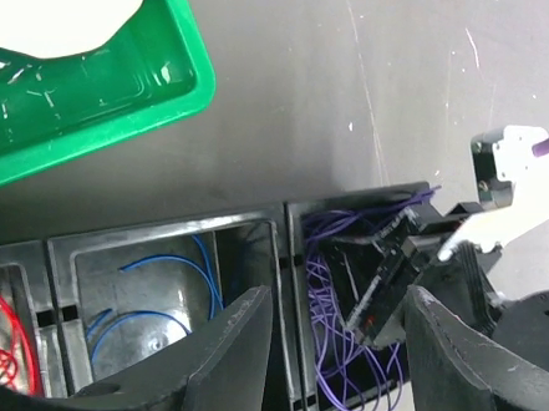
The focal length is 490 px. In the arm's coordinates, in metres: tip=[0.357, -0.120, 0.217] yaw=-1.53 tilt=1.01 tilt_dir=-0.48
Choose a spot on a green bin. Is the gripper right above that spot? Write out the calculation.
Green bin: pixel (11, 113)
Going straight down, the gripper lands at: (142, 254)
Offset right in the image ≈ -0.069 m
Offset up in the image ≈ 0.079 m
Image right, in the arm's axes = (cos(yaw), sin(yaw)) = (cos(-1.53), sin(-1.53)) = (0.041, -0.999)
Image up, in the arm's axes = (-sin(yaw), cos(yaw)) = (0.999, 0.041)
Move = offset right × image right + offset up × image up = -0.069 × (0.041, -0.999) + 0.079 × (0.999, 0.041) = (0.076, 0.072) m
Goal = tip + move = (0.357, -0.120) + (0.076, 0.072) = (0.433, -0.048) m
Length of the move = √(0.076² + 0.072²) = 0.105 m
Lined up (within 0.02 m)? 0.105 ≥ 0.02, so no
